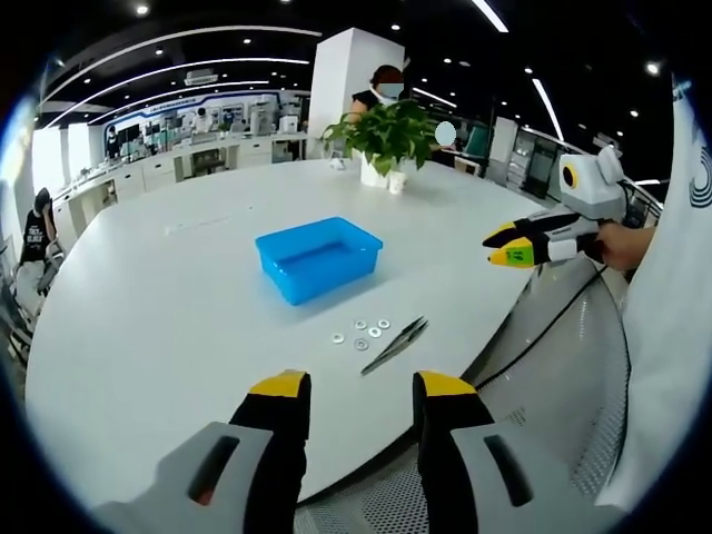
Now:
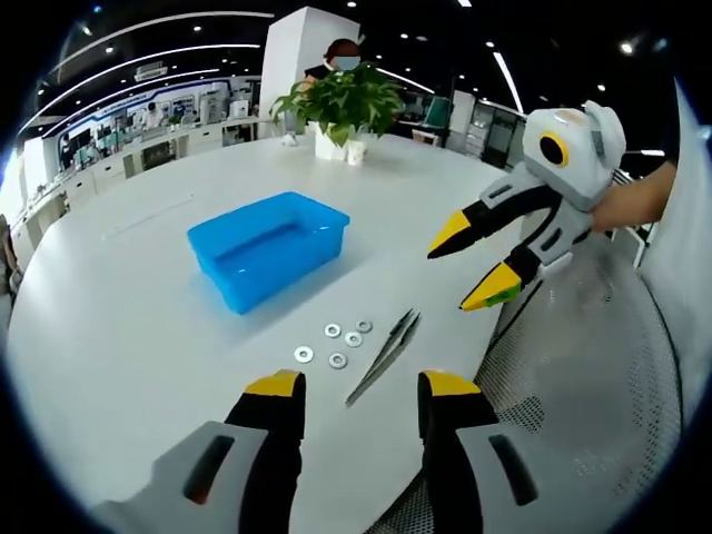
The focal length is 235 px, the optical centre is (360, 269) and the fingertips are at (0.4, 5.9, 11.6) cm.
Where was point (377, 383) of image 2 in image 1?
[387, 364]
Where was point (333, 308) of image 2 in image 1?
[363, 309]
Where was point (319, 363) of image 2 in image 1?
[348, 345]
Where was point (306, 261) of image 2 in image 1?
[348, 273]
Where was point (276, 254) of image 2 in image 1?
[327, 265]
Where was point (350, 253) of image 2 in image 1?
[381, 271]
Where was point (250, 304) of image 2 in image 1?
[303, 299]
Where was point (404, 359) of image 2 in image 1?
[409, 350]
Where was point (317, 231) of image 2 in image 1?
[357, 252]
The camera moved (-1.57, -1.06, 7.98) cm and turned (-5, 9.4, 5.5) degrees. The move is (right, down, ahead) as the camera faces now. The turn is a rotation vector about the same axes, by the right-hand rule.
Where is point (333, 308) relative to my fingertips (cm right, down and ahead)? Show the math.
Match in image 1: (363, 309)
Lens distortion: small
Without the rotation = (363, 309) rotated by (5, -9.4, -5.5) degrees = (327, 290)
Parallax in y = 290 − 308 = -18 px
Pixels from centre = 290 − 269 = 21 px
Depth = (focal length × move down − pixels from centre × move ahead) ÷ parallax = (235 × (-1.06) − 21 × 7.98) ÷ (-18) = (-249.1 − 167.58) ÷ (-18) = -416.68 ÷ (-18) = 23.1 cm
Right of the camera ≈ -2.7 cm
Down from the camera ≈ 4.0 cm
Offset = (right, down, depth) − fingertips = (-2.7, 4.0, 23.1) − (0.4, 5.9, 11.6) = (-3.1, -1.9, 11.5) cm
Would the fingertips close on that exact spot? no
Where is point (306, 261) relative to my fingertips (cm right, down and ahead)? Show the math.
Match in image 1: (348, 273)
Lens distortion: small
Without the rotation = (348, 273) rotated by (5, -9.4, -5.5) degrees = (308, 255)
Parallax in y = 255 − 261 = -6 px, too small to triangulate
Depth by eye ≈ 25.3 cm
Right of the camera = (x − centre x) × depth ÷ focal length = (306 − 360) × 25.3 ÷ 235 = -5.8 cm
Down from the camera = (y − centre y) × depth ÷ focal length = (261 − 269) × 25.3 ÷ 235 = -0.9 cm
Offset = (right, down, depth) − fingertips = (-5.8, -0.9, 25.3) − (0.4, 5.9, 11.6) = (-6.2, -6.8, 13.7) cm
Would the fingertips close on that exact spot? no
